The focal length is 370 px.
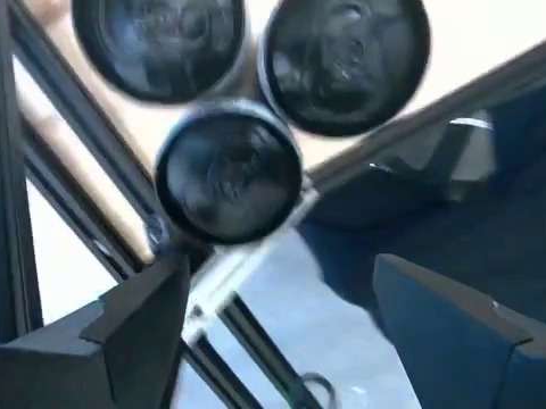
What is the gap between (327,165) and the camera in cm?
29.6

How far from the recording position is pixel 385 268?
102 mm

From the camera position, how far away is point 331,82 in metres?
0.124

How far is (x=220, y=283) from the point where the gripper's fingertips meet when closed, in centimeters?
12.9

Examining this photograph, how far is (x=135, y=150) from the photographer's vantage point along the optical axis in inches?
11.21

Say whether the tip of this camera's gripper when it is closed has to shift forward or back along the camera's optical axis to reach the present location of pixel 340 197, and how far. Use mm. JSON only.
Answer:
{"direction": "forward", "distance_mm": 199}

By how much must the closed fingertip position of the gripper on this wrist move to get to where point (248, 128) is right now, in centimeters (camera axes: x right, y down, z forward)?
(-1.3, -4.6, 1.9)

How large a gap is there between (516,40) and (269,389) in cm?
36.0

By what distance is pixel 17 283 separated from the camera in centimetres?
13.8

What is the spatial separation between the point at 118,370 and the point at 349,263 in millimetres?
290

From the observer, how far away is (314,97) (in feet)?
0.410

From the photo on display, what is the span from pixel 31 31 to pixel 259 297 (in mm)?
274

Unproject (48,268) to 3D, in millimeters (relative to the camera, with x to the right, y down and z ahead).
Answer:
(-200, 57, 315)

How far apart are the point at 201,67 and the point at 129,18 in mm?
27

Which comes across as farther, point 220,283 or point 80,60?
point 80,60

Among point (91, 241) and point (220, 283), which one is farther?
point (91, 241)

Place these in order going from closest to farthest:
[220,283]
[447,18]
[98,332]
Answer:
[98,332] < [220,283] < [447,18]

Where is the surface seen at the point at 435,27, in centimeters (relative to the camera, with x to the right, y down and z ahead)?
(11.2, -12.2, 26.0)

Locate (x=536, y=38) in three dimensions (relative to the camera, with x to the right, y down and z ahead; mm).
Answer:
(183, -116, 265)

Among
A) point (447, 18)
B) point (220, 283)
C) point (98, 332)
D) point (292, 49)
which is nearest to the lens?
point (98, 332)

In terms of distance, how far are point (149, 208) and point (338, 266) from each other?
17.2 centimetres

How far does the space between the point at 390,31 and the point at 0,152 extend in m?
0.169

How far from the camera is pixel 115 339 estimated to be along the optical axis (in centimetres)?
6.0

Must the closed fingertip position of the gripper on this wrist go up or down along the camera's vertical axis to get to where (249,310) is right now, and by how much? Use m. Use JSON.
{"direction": "down", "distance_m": 0.079}

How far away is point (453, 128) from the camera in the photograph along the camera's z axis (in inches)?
11.59

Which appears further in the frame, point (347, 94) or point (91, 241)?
point (91, 241)

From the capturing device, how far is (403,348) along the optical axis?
92mm
